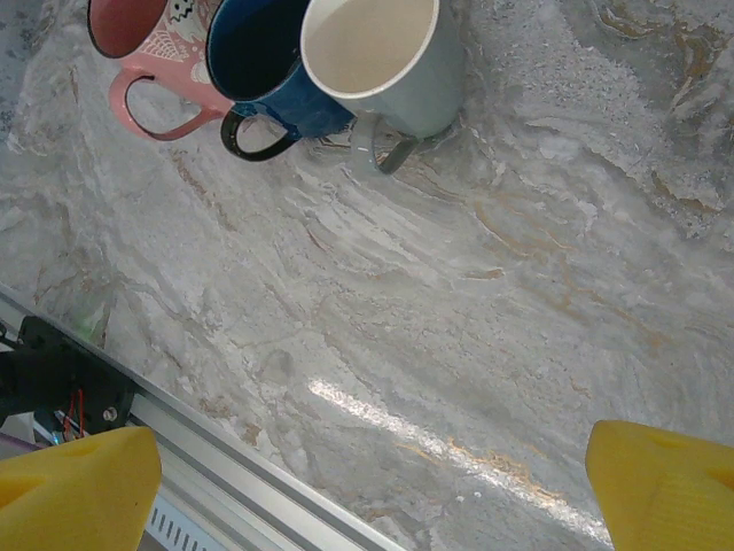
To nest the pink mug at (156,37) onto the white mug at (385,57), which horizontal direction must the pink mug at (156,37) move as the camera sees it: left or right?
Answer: Right.
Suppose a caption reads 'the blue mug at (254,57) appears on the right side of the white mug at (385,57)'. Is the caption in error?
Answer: Yes.
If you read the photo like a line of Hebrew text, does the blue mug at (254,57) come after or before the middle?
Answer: After.
